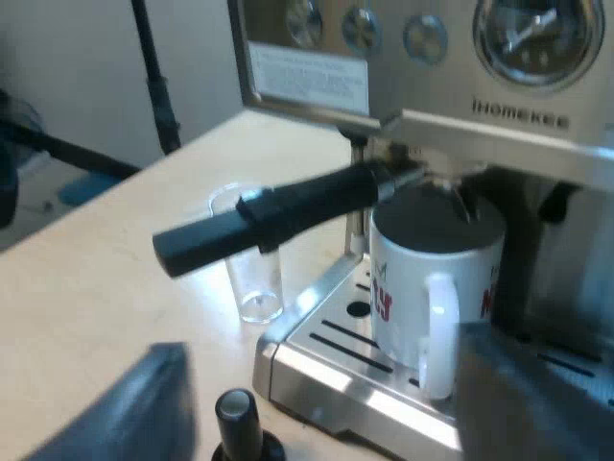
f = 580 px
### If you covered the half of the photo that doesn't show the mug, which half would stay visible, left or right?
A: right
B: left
A: right

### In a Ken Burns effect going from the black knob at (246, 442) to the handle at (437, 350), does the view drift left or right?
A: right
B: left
A: right

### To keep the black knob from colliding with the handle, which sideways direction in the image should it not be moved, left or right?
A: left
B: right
B: right

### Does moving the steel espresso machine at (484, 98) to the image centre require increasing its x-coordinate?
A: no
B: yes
A: no

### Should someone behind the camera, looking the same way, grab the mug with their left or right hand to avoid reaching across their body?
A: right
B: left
A: right

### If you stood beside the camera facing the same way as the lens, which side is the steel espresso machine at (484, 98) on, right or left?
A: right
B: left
A: right

